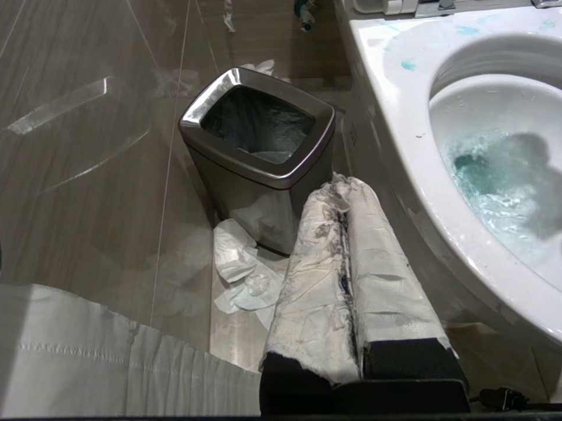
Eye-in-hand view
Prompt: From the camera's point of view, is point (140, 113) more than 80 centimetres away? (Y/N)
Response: N

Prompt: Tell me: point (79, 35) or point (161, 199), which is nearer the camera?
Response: point (79, 35)

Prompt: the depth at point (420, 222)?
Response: roughly 39.5 centimetres

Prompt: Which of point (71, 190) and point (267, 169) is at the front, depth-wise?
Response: point (71, 190)

